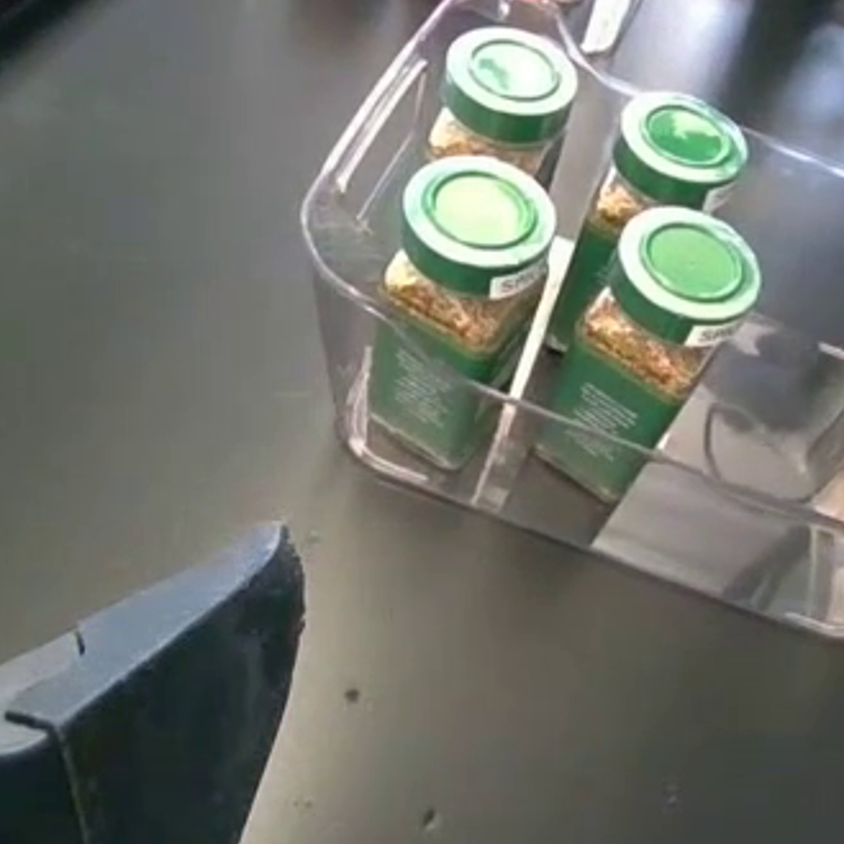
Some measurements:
the green-lidded jar at (463, 275) sideways distance from gripper	left: 1.1 in
forward reach from fingertips to the green-lidded jar at (463, 275)	5.3 in
